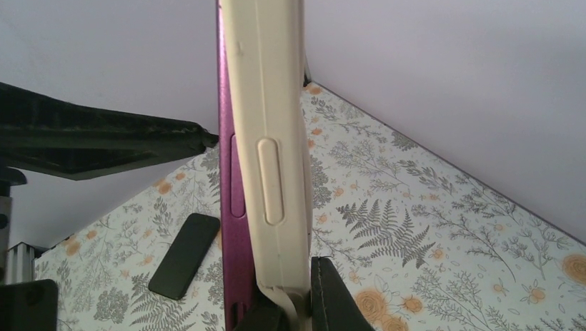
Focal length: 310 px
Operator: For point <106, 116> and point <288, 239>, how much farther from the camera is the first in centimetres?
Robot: 2.4 centimetres
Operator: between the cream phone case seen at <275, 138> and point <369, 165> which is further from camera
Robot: Point <369, 165>
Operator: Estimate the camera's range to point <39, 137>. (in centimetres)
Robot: 8.2 centimetres
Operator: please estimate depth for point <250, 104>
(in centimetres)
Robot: 5.2 centimetres
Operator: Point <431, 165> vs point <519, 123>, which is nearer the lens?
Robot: Point <519, 123>
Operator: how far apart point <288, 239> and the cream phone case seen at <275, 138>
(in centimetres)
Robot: 2.2 centimetres
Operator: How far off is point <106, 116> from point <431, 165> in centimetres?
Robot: 52.5 centimetres
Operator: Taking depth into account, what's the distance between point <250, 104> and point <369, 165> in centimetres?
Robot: 52.5 centimetres
